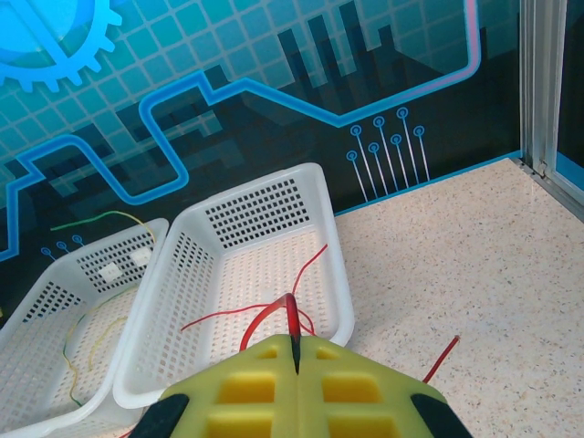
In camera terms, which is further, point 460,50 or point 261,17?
point 460,50

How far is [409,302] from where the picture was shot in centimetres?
43.5

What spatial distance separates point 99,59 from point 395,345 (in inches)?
20.77

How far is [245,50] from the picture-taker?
0.481 metres

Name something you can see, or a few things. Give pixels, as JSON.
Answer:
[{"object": "red wire", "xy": [291, 314]}]

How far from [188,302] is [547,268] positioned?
460mm

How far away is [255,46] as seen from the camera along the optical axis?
1.570 ft

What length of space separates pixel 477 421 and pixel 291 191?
15.48 inches

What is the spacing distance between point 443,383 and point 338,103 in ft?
1.275

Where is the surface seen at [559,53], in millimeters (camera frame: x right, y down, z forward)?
(345, -219, 458)

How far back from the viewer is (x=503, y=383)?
0.331 meters

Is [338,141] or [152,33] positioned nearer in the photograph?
[152,33]

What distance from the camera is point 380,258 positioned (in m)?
0.505

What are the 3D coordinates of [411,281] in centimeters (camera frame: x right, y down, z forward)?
(15.2, 7.5, 45.6)

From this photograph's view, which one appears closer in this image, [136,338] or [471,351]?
[471,351]

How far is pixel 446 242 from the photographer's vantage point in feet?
1.582

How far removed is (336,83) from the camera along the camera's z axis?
51.1 centimetres

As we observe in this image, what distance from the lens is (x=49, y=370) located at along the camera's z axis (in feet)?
1.840
